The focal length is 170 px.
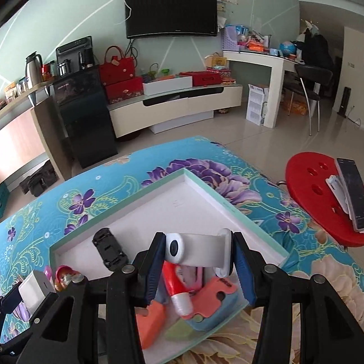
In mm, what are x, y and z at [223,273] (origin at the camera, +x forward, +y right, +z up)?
(91, 25, -55)

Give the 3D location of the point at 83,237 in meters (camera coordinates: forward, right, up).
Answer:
(0.250, -0.173, -0.091)

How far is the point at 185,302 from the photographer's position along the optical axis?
147mm

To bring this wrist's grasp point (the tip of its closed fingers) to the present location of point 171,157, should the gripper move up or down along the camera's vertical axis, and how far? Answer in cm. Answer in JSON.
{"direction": "up", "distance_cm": 10.0}

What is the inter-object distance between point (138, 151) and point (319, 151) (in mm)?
1575

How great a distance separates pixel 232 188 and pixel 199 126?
1.333 m

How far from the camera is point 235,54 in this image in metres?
1.370

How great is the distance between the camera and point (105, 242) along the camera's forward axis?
22.3 cm

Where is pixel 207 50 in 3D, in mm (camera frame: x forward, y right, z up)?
(1457, 235, 1438)

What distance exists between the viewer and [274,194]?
28.5 cm

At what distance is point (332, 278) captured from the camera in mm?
150

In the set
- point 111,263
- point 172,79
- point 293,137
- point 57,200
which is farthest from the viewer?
point 293,137

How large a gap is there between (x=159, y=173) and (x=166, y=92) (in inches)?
45.90

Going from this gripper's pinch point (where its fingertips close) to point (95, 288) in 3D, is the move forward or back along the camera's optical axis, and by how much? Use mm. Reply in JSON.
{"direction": "back", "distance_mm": 62}

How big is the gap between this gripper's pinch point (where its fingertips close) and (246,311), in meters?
0.131

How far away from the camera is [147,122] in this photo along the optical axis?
1303mm

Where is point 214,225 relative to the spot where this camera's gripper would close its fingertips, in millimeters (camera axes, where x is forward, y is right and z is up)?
(129, 37, -22)

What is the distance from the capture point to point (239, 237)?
9.7cm

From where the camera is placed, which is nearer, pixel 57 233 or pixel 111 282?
pixel 111 282

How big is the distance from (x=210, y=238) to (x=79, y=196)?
336mm

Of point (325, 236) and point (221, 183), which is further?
point (221, 183)

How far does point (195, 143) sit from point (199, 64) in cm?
160.1

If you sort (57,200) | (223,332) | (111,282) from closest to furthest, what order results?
(111,282) → (223,332) → (57,200)

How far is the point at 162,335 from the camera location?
13.6cm

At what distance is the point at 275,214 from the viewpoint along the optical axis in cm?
25.1

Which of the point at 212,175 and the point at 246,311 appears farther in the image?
the point at 212,175

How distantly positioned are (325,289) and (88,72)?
4.183 feet
